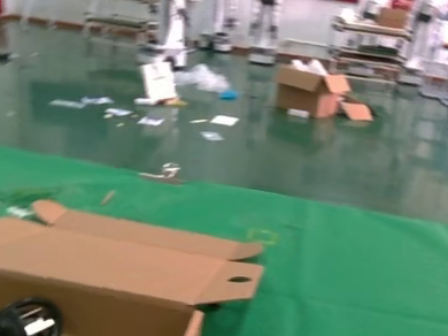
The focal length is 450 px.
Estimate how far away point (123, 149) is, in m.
3.003
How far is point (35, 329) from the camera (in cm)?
34.7
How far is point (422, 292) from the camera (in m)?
0.540
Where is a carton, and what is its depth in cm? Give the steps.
Location: (311, 92)
Endpoints: (278, 87), (339, 98)
Apparent size = √((339 - 278)² + (98 - 87)²) = 62 px
Real size ≈ 59.2 cm
Distance = focal length × real size / apparent size = 450 × 59.2 / 62 = 429.7 cm
